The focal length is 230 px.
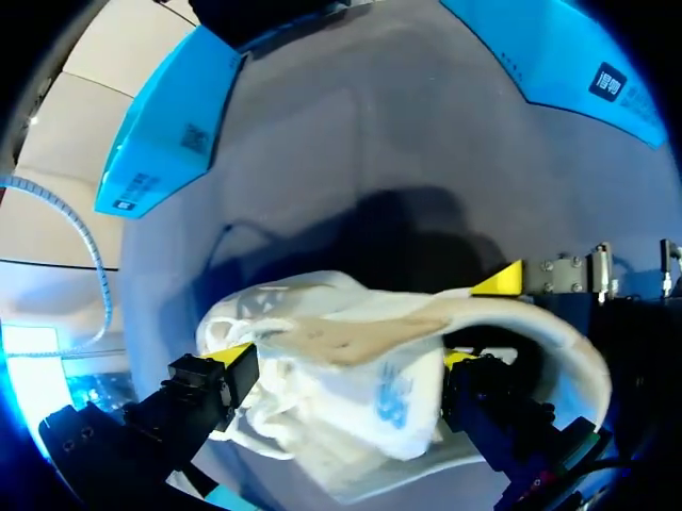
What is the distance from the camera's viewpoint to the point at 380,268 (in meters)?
0.173

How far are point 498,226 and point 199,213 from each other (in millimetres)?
343

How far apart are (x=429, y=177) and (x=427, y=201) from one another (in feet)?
0.070

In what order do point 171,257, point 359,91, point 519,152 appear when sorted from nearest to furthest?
point 519,152
point 359,91
point 171,257

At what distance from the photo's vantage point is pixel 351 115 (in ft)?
0.627

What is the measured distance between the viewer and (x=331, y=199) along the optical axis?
19.2cm

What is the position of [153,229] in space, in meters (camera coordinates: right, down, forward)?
(-0.373, -0.063, 0.337)

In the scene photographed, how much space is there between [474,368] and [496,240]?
11.4 cm

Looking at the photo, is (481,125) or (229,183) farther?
(229,183)

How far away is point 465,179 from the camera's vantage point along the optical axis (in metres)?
0.151

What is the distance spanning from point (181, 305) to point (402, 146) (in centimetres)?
35.3

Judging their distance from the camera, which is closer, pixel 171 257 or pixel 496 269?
pixel 496 269

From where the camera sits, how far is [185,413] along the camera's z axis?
0.042 metres

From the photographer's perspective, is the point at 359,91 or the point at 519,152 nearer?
the point at 519,152

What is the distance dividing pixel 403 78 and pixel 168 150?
292mm

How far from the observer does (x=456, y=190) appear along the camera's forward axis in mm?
154

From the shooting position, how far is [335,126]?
0.197 meters

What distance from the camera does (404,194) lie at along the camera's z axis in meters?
0.170

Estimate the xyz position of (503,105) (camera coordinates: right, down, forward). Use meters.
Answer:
(0.158, -0.149, 0.134)

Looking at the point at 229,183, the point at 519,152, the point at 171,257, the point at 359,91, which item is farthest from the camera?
the point at 171,257

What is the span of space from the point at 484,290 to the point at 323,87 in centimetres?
26.1

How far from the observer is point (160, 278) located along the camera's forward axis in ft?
1.020

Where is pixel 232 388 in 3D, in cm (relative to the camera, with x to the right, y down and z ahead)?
(-4.3, 5.1, 7.3)
